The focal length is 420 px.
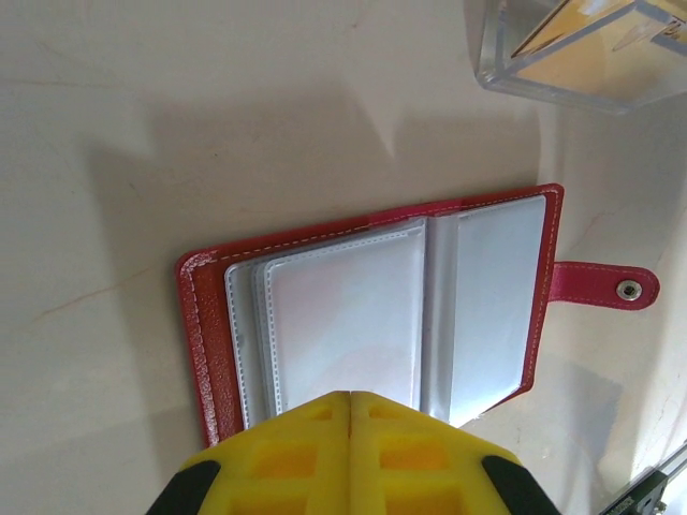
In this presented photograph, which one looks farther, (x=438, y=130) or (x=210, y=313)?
(x=438, y=130)

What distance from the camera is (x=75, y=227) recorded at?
9.2 centimetres

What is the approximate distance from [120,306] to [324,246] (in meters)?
0.055

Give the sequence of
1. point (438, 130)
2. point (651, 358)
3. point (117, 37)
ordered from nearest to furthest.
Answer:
point (117, 37), point (438, 130), point (651, 358)

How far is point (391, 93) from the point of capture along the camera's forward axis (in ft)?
0.420

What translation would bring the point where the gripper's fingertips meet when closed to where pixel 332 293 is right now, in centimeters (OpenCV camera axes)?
(-0.5, -2.4, 3.2)

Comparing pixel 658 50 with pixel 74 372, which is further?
pixel 658 50

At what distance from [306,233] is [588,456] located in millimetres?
310

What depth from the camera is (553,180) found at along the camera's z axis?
18.8cm

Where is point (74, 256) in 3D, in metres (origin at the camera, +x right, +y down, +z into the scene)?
(-0.060, 0.000, 0.093)

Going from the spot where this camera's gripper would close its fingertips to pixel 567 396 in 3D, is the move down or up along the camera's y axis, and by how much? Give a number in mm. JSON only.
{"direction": "down", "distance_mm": 51}

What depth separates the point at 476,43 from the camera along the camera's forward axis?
5.55 inches

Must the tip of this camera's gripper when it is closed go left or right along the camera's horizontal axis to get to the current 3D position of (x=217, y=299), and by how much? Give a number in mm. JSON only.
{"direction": "left", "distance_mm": 35}

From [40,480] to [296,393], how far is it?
0.217ft

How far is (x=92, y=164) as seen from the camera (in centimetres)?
9.0

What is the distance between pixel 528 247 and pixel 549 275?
26mm

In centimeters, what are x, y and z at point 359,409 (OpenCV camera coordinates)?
(0.3, 2.9, 8.0)

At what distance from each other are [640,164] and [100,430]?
0.274 metres

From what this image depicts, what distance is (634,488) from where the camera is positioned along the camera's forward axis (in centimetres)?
40.5

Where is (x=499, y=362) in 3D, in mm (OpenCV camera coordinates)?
(69, 46, 185)

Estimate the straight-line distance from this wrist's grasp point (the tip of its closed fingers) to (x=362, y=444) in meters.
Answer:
0.026

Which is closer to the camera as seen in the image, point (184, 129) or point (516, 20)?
point (184, 129)

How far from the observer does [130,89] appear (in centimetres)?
9.0

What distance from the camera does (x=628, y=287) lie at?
0.191 metres

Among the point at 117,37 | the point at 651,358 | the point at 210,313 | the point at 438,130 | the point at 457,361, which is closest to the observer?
the point at 117,37

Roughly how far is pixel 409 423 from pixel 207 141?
7.8 centimetres

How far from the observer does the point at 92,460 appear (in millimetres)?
107
